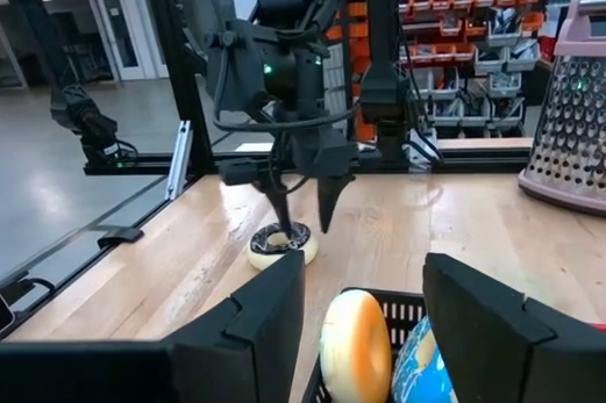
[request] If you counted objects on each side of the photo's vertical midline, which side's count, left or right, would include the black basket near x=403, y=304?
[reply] Right
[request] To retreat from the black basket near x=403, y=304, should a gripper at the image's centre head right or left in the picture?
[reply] Left
